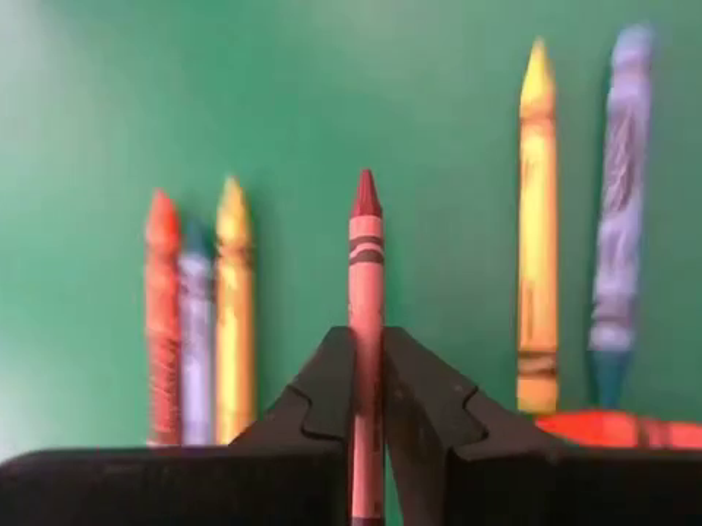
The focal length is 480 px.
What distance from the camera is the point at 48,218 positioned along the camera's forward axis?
15.6 cm

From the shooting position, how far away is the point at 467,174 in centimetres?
12.8

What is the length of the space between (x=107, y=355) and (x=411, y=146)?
0.110 metres

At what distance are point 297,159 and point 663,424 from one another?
11.1 cm

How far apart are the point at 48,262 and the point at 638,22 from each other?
18.9cm

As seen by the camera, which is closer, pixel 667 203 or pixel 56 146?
pixel 667 203

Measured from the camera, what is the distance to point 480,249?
0.123 metres

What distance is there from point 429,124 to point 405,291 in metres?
0.047

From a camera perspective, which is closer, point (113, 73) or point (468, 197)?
point (468, 197)

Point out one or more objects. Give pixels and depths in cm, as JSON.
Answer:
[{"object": "red crayon", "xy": [364, 278], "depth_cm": 10.7}]

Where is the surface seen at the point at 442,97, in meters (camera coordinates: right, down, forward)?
(0.025, -0.047, 0.135)

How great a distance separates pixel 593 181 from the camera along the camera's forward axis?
121 millimetres

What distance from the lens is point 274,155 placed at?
14.2 centimetres

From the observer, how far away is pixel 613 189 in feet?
0.374

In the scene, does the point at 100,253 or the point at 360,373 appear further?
the point at 100,253

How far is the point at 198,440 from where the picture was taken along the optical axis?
4.75 inches

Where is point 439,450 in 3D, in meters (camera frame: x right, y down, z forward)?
(0.011, 0.025, 0.062)

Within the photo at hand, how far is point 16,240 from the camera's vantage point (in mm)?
157
